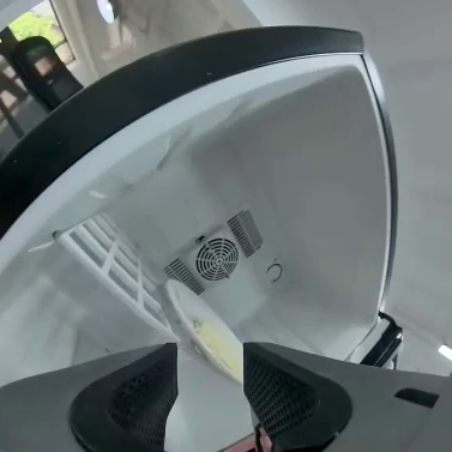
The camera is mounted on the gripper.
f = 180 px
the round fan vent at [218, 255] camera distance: 32.0cm.
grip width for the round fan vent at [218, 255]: 8.2cm.
